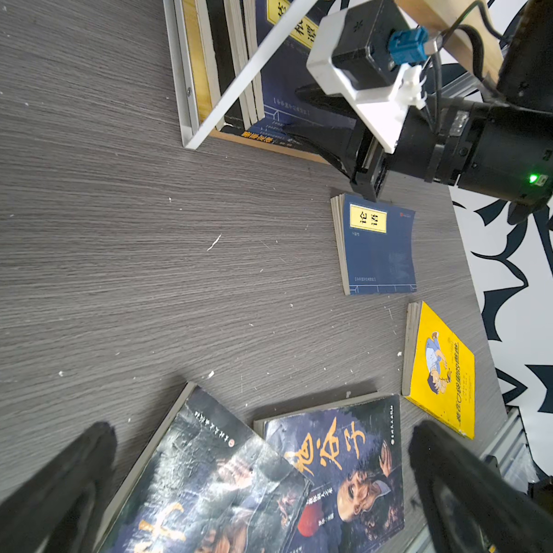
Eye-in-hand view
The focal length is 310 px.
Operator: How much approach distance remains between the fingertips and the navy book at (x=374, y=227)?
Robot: 38.1 centimeters.
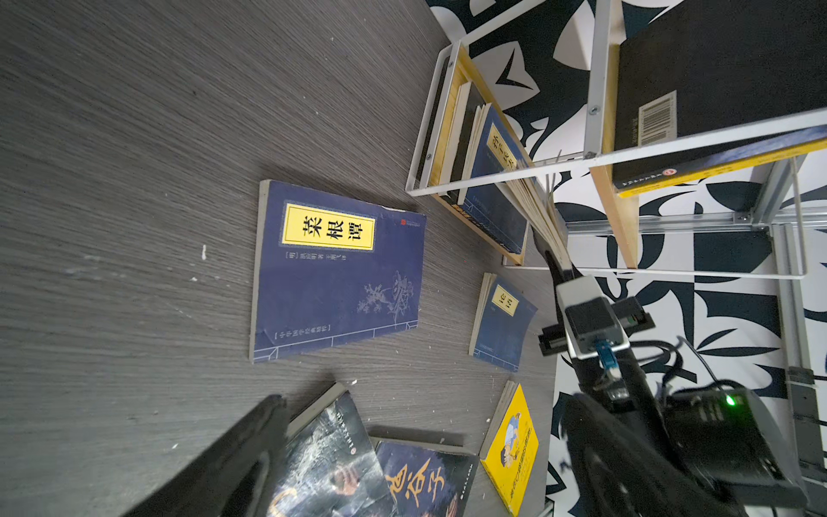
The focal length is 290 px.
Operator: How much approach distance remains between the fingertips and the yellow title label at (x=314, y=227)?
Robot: 17.1 centimeters.
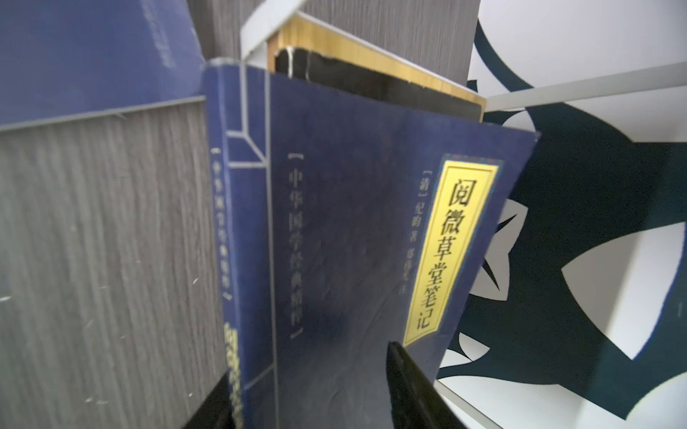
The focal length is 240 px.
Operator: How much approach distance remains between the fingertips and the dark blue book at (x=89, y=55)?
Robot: 3.3 centimeters.
